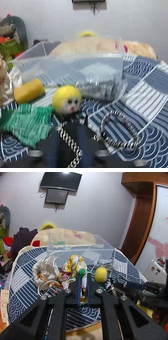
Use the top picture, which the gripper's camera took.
Q1. How far is it from the yellow roll at (29, 90) over to the green knitted dress at (30, 125)?
A1. around 8.9 cm

Q2. what is distance of the yellow roll at (29, 90) to the camera
A2. around 24.5 cm

Q3. How far away does the green knitted dress at (30, 125) sit from the point where this was shot?
A3. around 18.0 cm

